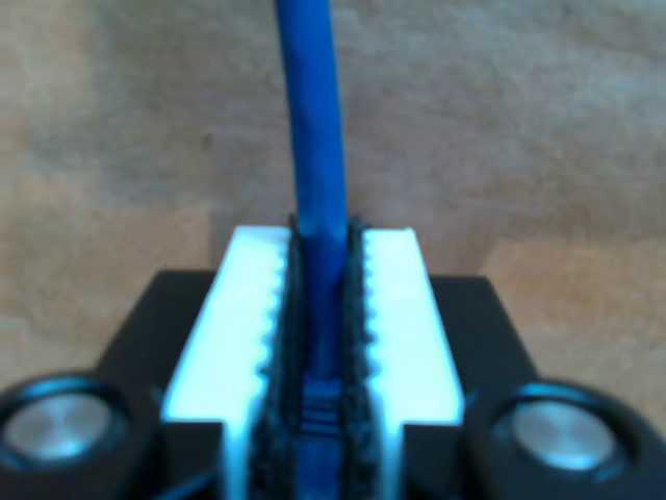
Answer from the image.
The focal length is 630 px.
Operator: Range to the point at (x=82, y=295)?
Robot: The point at (x=82, y=295) sits about 0.157 meters away.
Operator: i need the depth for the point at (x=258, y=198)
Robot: It's roughly 0.144 meters from the lens.
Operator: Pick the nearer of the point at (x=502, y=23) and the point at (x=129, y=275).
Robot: Pretty sure it's the point at (x=502, y=23).
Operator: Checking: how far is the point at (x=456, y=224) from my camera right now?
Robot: Estimated at 0.141 meters.
